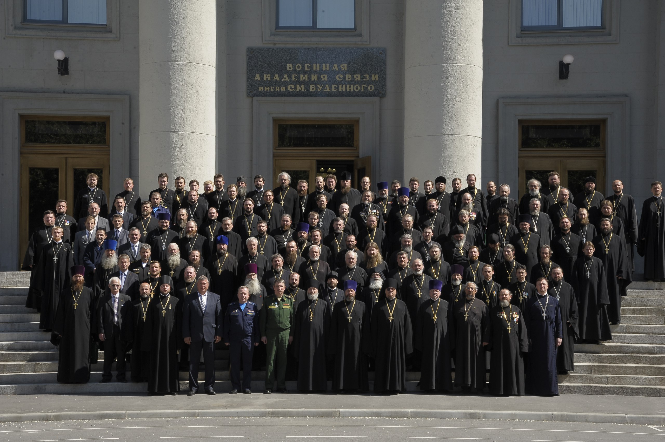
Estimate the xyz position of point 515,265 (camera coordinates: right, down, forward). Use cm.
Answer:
(280, 69, 1271)

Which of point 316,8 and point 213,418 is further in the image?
point 316,8

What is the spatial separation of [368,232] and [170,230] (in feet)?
10.4

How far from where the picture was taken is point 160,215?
1298 centimetres

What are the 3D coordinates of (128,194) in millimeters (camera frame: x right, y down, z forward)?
(-3616, -471, 14766)

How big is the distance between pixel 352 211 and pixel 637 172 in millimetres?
6887

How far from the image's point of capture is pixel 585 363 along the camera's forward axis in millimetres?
12445

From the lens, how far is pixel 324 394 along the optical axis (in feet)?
38.1

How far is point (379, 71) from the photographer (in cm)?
1780

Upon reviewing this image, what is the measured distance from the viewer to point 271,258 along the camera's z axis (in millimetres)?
12945

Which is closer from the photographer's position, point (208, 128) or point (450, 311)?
point (450, 311)

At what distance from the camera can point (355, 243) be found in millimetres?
12953

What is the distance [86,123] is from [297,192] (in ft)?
19.0

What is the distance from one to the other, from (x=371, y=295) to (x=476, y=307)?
152cm

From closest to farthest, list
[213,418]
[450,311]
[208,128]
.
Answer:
1. [213,418]
2. [450,311]
3. [208,128]

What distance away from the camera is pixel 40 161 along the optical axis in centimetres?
1769

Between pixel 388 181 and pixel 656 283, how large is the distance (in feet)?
19.1

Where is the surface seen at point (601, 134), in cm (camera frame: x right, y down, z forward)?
(577, -187, 1783)

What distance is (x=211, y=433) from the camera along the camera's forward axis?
9.18 m

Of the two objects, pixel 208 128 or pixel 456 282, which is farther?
pixel 208 128

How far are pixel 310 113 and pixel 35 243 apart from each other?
6.75 meters

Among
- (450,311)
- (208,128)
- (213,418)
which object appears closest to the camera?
(213,418)

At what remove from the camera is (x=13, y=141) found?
1728cm
